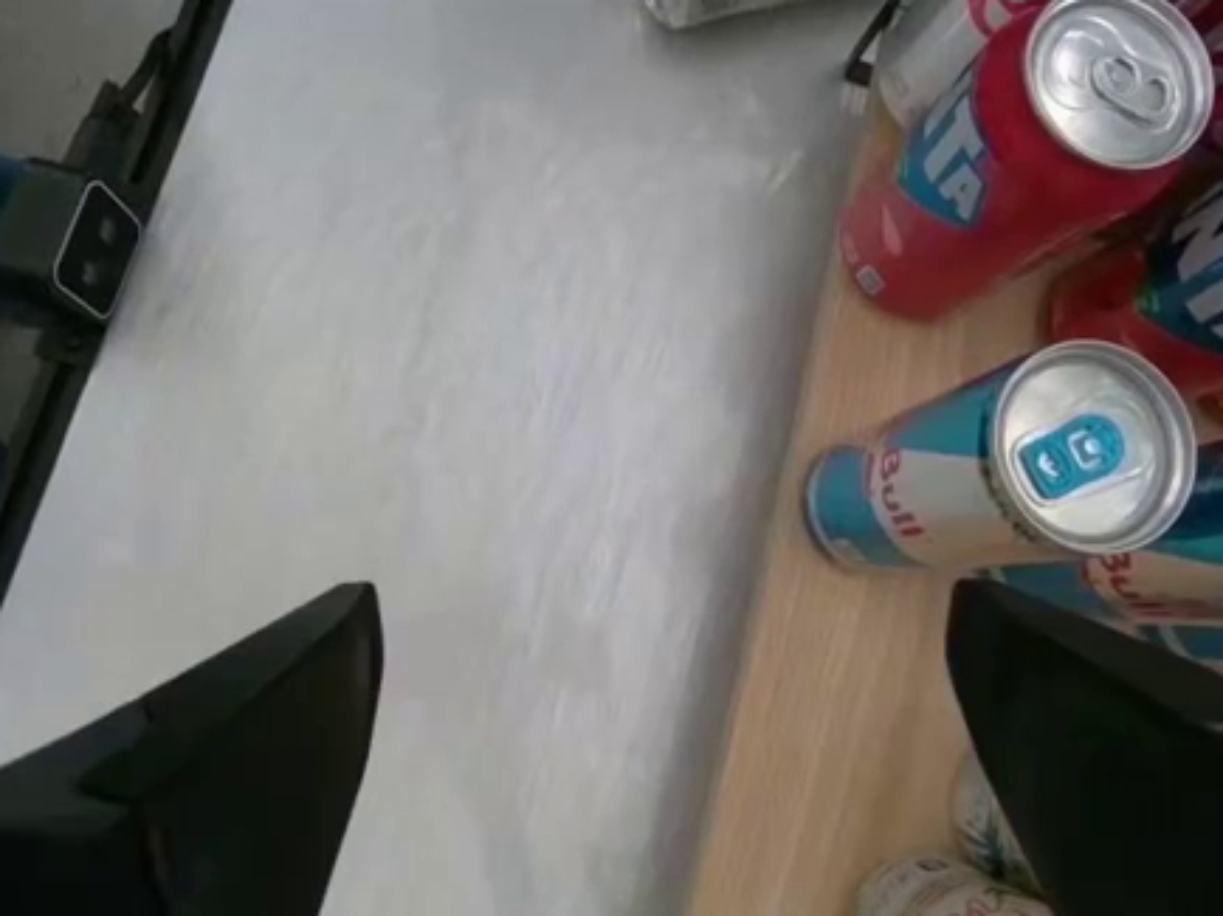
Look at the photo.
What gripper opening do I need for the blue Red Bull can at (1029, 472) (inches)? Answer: 1.9 inches
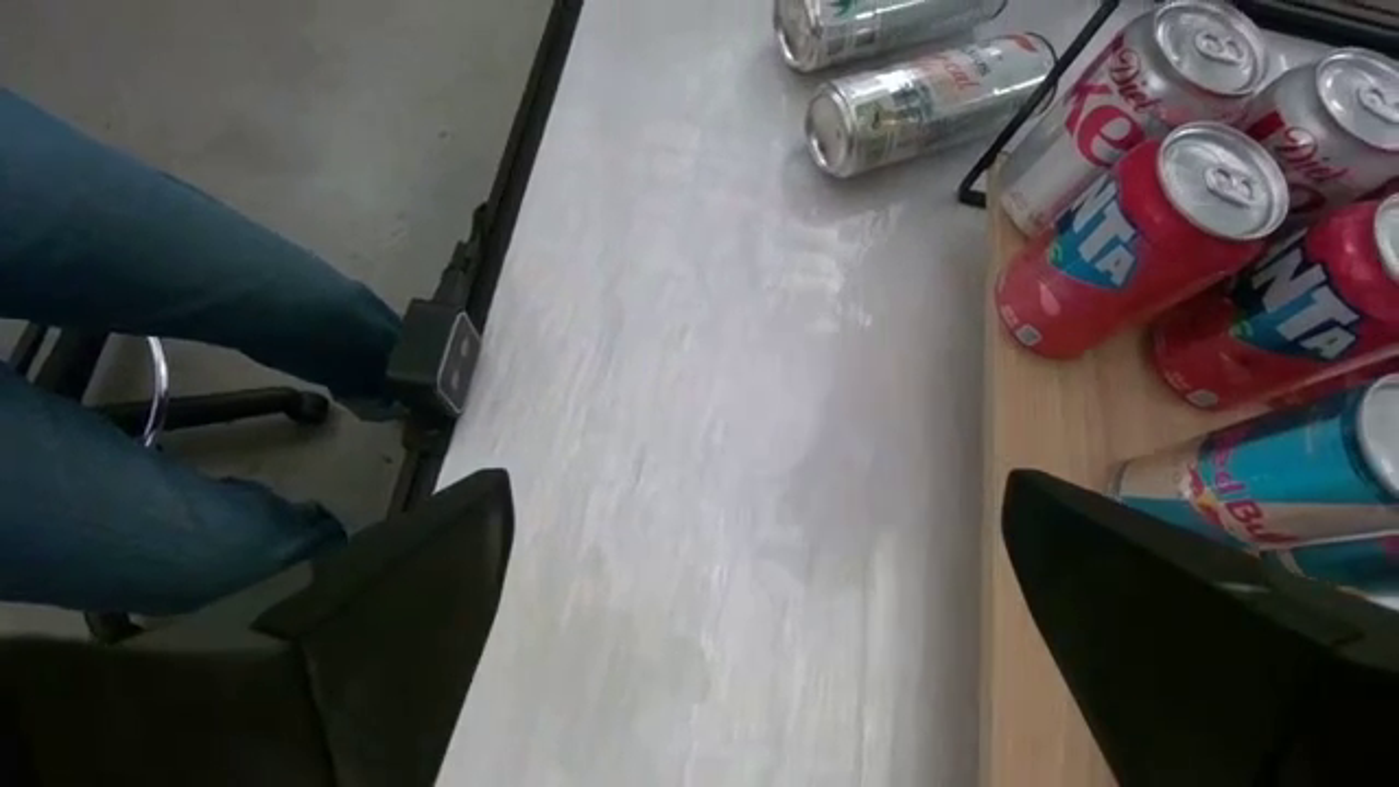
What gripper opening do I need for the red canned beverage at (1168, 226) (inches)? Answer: 2.4 inches
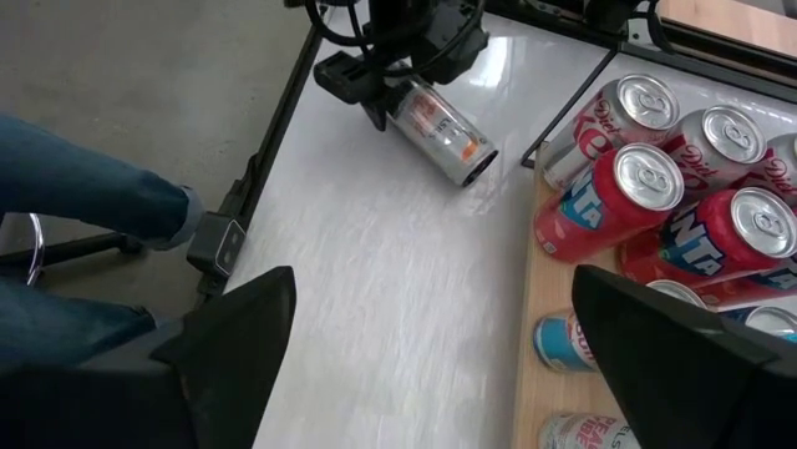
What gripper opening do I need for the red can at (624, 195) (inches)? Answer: 2.4 inches
